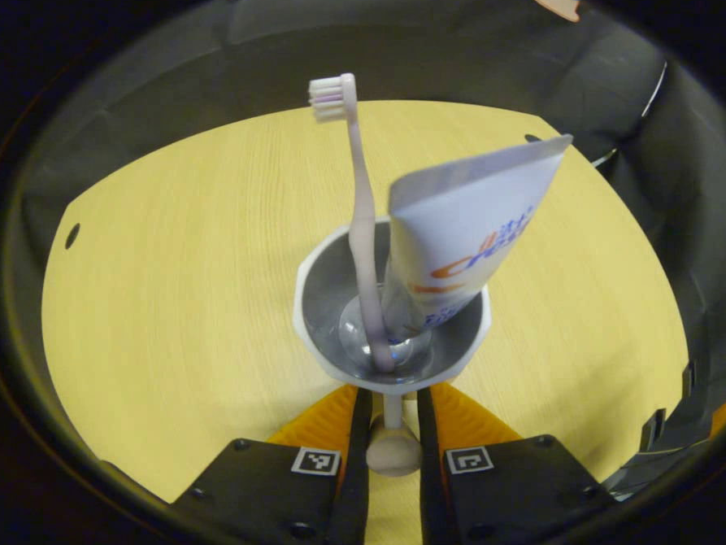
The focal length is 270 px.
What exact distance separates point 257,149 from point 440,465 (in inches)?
16.68

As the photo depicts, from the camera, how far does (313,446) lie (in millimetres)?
77

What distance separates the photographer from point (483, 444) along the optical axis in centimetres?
6.9

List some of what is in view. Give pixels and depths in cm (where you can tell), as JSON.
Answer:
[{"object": "bench", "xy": [159, 301]}, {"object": "cup", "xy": [330, 333]}, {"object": "toothbrush", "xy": [363, 220], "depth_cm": 11.5}]

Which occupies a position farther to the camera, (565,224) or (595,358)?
(565,224)

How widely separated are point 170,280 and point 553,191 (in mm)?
531

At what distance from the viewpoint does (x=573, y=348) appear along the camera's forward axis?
19.6cm

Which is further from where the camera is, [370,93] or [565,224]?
[370,93]

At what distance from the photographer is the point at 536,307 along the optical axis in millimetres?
218

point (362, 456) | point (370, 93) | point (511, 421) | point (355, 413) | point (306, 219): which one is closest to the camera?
point (362, 456)

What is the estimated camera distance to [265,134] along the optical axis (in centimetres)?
34.2

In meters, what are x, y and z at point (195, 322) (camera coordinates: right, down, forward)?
(-0.159, 0.052, 0.204)

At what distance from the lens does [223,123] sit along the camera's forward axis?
0.37 m

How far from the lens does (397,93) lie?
388mm

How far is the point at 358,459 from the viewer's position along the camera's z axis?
6.9 cm

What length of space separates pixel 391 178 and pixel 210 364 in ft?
0.97

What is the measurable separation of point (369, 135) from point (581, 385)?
0.46m

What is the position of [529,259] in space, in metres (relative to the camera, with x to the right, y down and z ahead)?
(0.183, -0.016, 0.245)
